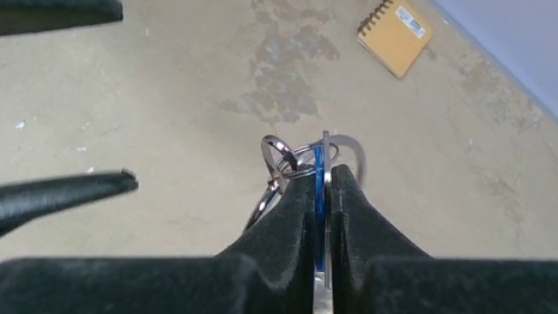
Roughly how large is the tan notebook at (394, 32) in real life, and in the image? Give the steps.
Real size ≈ 8.5 cm
Edges: (372, 13), (419, 54)
Size in the image = √((419 − 372)² + (54 − 13)²) = 62 px
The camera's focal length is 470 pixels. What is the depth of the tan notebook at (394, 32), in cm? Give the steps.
Depth = focal length × real size ÷ size in the image = 470 × 8.5 ÷ 62 = 64.4 cm
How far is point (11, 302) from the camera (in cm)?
3.3
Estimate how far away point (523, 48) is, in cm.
70.8
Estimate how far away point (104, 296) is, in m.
0.033
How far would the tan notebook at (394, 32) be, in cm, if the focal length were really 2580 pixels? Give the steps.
Depth = focal length × real size ÷ size in the image = 2580 × 8.5 ÷ 62 = 353.7 cm
